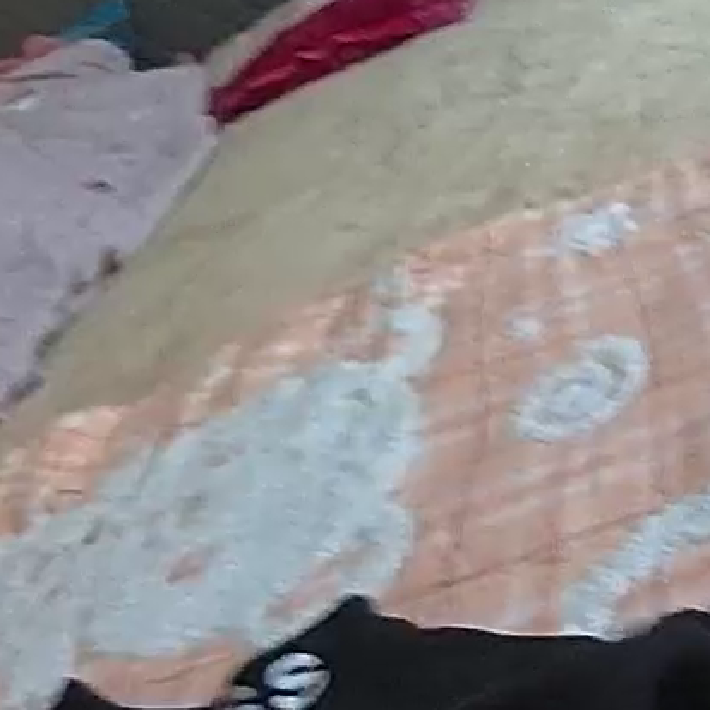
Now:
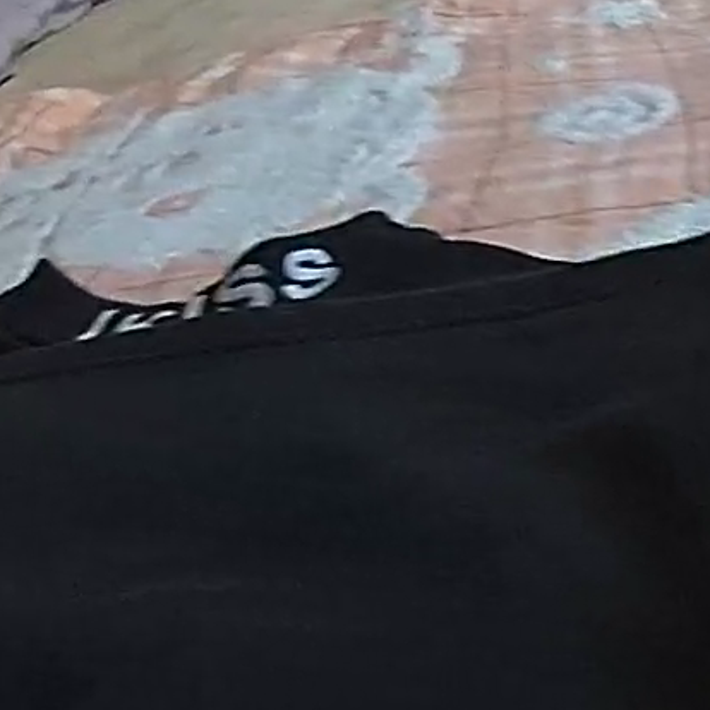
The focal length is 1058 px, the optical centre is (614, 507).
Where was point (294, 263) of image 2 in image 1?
[284, 672]
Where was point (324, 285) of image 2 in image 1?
[316, 694]
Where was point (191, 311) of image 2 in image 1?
out of view
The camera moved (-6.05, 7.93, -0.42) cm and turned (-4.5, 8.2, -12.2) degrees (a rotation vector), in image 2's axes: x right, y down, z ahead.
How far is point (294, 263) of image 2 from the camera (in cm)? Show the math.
Match in image 1: (284, 672)
Lens distortion: too large to triangulate
Depth ≈ 32.5 cm
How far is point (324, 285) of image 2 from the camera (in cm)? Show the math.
Match in image 1: (316, 694)
Lens distortion: too large to triangulate
Depth ≈ 32.5 cm
